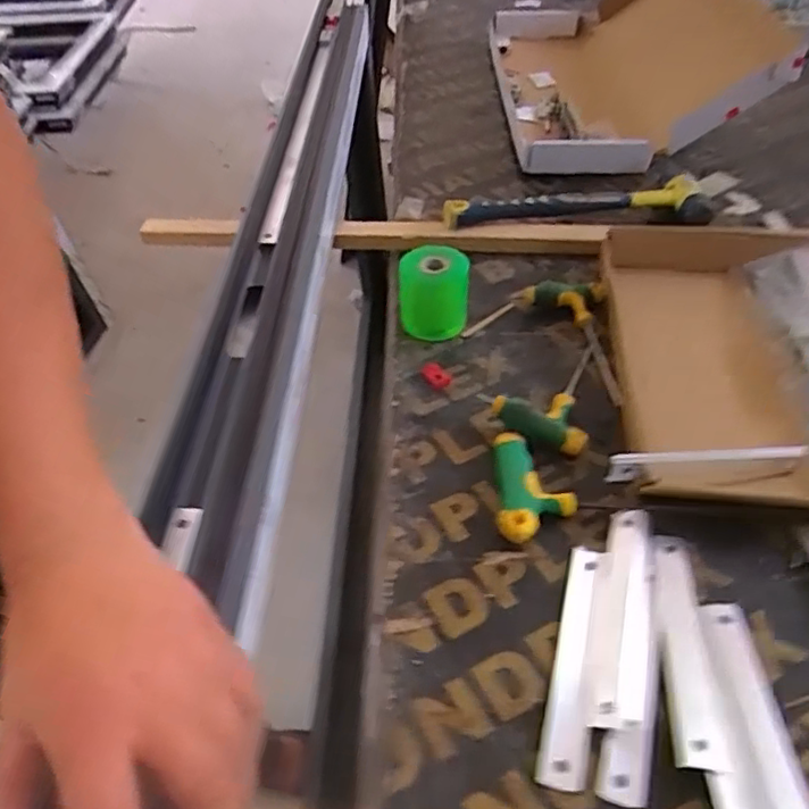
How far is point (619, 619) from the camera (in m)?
0.390
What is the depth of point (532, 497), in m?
0.435
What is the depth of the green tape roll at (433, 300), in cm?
56.5
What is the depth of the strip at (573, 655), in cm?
38.1
